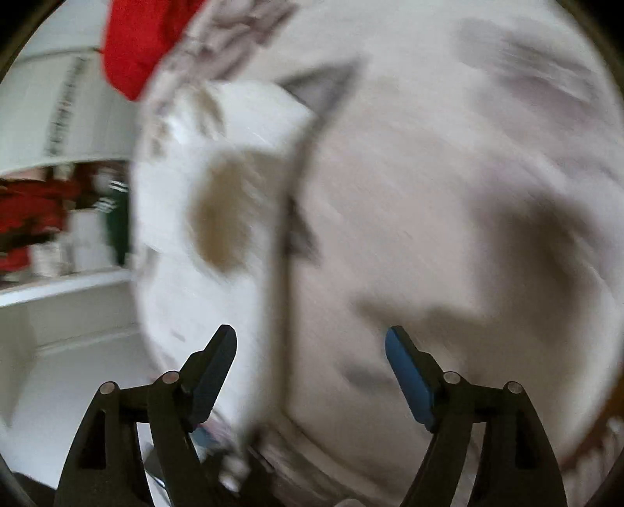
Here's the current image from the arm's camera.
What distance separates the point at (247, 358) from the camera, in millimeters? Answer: roughly 248 mm
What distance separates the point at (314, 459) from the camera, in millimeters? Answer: roughly 223 mm
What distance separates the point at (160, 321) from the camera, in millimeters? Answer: roughly 440 mm
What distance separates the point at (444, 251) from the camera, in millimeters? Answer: roughly 128 mm
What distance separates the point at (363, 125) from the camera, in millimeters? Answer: roughly 149 mm
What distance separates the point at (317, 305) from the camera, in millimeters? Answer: roughly 192 mm
